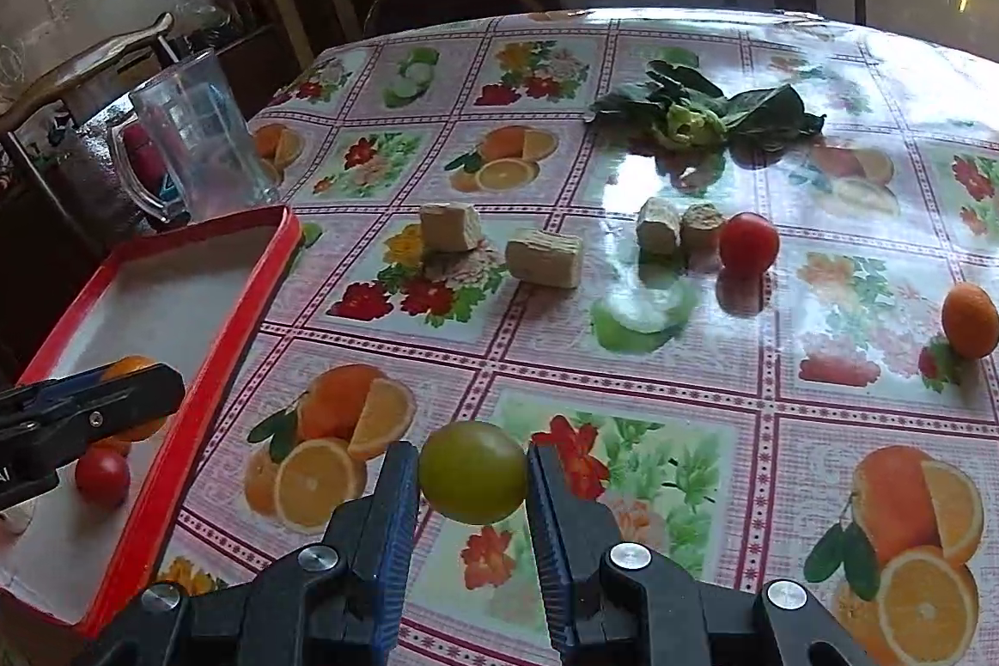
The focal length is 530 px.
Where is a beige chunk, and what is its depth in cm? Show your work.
Pixel: (538, 259)
Opposite edges: (505, 251), (580, 264)
Span in the image = √((580 - 505)² + (264 - 251)²) = 76 px
Physical span ≈ 3.8 cm
Depth = focal length · physical span / span in the image = 530 · 3.8 / 76 = 26.5 cm
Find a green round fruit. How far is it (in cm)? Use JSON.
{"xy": [471, 467], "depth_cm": 11.0}
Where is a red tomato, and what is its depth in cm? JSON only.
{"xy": [747, 247], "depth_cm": 22.5}
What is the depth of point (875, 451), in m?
0.155
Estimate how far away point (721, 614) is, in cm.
6.5
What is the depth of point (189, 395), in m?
0.229
